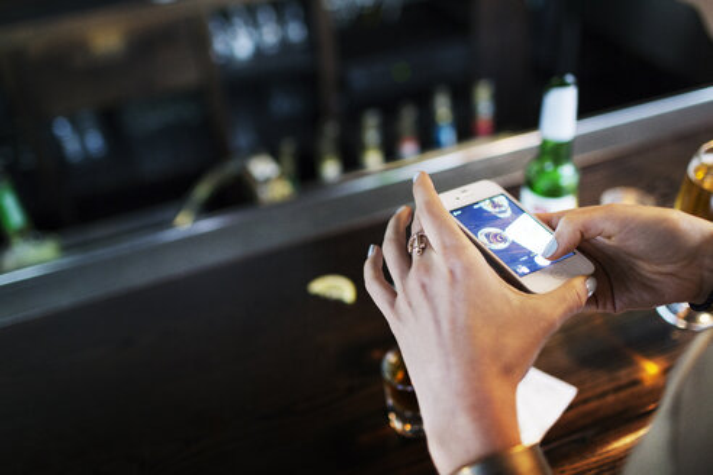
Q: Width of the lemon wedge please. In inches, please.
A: 1.1 inches
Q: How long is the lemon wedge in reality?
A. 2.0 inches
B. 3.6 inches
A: A.
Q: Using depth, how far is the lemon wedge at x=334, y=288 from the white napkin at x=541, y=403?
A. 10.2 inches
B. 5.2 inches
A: A.
